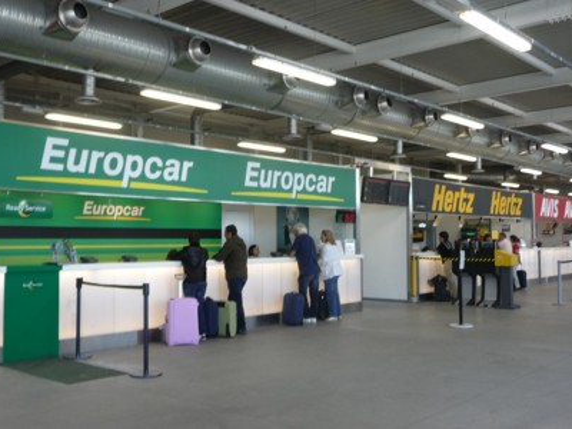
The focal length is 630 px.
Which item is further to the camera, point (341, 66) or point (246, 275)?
point (341, 66)

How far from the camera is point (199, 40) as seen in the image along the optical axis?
7.75 m

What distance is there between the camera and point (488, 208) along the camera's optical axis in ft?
55.4

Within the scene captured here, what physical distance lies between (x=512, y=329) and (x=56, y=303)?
21.5 feet

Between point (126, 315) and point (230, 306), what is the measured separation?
146 cm

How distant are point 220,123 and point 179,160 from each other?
8.01m

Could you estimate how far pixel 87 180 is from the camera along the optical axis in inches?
317

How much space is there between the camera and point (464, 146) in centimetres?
1460

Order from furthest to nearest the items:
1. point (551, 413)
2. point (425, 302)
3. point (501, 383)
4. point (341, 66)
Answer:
1. point (425, 302)
2. point (341, 66)
3. point (501, 383)
4. point (551, 413)

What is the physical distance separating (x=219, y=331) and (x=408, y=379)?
3.39 m

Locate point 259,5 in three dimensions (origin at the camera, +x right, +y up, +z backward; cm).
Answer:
(-38, 295, -891)

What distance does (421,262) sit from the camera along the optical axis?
14048 mm

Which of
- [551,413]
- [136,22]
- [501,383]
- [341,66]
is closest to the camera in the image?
[551,413]

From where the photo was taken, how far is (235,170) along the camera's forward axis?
10151 mm

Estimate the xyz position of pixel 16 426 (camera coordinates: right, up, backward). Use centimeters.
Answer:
(-197, -156, -454)

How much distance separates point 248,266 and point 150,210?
14.9ft

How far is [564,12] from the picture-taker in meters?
8.76

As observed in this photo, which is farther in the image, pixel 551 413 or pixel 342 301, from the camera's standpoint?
pixel 342 301

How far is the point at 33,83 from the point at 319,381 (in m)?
9.21

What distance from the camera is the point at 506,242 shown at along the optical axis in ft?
44.3

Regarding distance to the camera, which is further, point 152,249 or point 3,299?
point 152,249

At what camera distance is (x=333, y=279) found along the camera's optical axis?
1102 centimetres

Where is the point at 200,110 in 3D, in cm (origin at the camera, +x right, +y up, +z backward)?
(-187, 228, -1383)
